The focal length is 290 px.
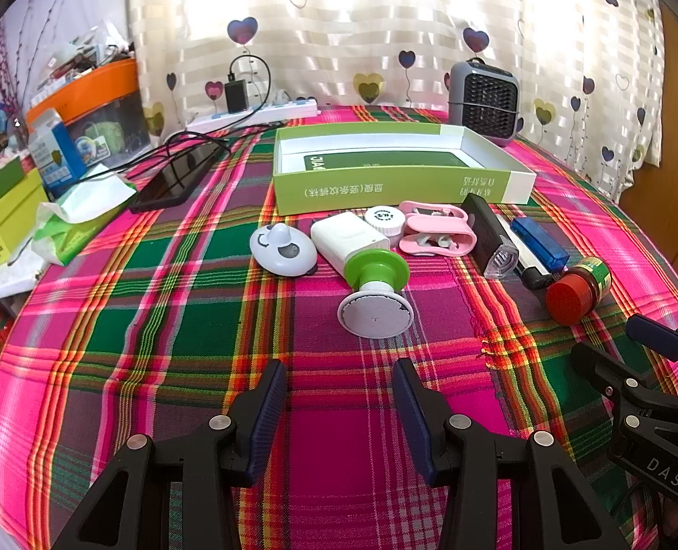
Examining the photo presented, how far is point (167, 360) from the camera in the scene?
12.8 cm

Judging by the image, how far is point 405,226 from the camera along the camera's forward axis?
0.18 metres

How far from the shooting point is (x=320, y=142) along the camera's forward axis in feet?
1.03

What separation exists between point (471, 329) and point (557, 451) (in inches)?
3.55

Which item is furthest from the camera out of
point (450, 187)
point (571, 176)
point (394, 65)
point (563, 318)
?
point (394, 65)

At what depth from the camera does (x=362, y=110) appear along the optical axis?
0.52 meters

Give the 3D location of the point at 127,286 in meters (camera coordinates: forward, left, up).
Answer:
(0.169, 0.153, -0.006)

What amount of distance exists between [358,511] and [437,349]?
0.271 ft

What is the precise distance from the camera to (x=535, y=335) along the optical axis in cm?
13.3

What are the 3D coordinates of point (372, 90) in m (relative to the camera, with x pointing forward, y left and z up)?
(0.545, -0.073, 0.410)

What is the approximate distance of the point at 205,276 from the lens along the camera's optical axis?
173mm

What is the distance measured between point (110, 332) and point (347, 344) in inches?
5.89

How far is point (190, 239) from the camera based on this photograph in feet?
0.67

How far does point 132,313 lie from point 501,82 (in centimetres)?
51.1

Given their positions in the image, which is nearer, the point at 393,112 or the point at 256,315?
the point at 256,315

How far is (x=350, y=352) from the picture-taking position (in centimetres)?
13.2

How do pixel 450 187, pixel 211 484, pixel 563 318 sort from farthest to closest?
pixel 450 187
pixel 563 318
pixel 211 484

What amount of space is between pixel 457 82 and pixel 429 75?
25.5cm

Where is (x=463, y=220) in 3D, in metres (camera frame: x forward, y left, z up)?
(0.179, -0.083, 0.037)

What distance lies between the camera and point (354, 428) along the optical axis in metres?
0.10

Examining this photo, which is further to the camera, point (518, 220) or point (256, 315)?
point (518, 220)

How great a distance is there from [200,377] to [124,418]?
0.160 ft

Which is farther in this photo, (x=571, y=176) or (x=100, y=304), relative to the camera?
(x=571, y=176)
